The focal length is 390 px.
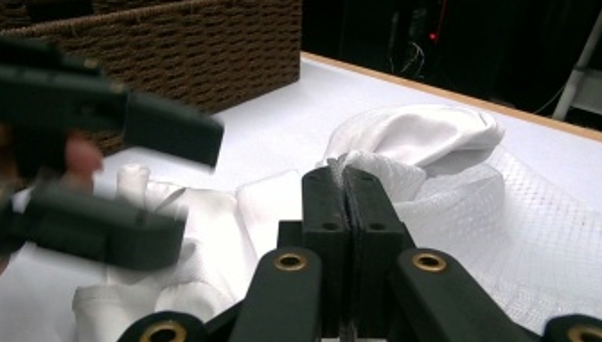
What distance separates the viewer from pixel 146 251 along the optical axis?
121mm

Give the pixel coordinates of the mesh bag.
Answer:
[543,231]

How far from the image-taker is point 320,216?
0.09 metres

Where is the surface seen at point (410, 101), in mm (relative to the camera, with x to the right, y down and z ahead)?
(133, -84, 476)

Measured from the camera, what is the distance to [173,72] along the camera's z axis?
0.38 m

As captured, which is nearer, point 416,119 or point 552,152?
point 416,119

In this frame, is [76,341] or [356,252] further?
[76,341]

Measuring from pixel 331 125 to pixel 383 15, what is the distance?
50.01 inches

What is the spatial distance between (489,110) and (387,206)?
17.10 inches

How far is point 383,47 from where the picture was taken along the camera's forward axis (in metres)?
1.60

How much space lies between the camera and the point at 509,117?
44.3 cm

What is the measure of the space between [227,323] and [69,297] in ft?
0.72

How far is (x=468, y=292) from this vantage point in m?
0.06

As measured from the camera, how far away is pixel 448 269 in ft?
0.22

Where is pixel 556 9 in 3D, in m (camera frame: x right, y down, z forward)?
(0.912, -0.575, 1.401)

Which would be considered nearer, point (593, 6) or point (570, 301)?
point (570, 301)

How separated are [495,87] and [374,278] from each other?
68.71 inches

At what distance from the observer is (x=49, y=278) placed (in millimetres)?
248
